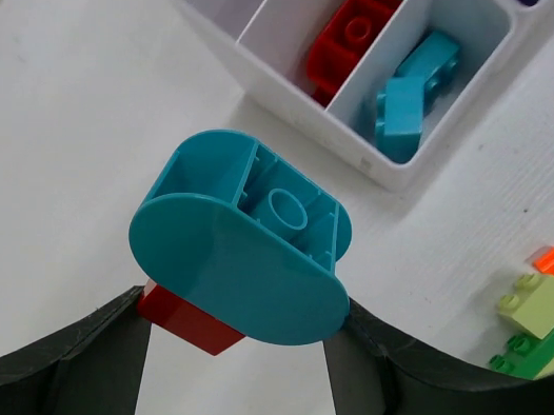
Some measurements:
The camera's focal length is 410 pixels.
Operator: Comparing closeness to the camera, which of these claims is a mistake: the teal lego at [248, 256] is nearer or the red brick at [348, 40] is nearer?
Robot: the red brick is nearer
Operator: If they were exactly equal in size, which would fill less of the frame: the teal lego at [248, 256] or the red brick at [348, 40]?
Robot: the red brick
Operator: Tap the teal lego at [248, 256] on its right side, camera view. Does the teal lego at [248, 256] end up closer or farther, relative to the red brick at [348, 40]?
Robot: farther
Operator: Seen from the reverse side of a transparent slide of this photo, which side of the teal lego at [248, 256] is the red brick at [348, 40] on: left or right?
Robot: left
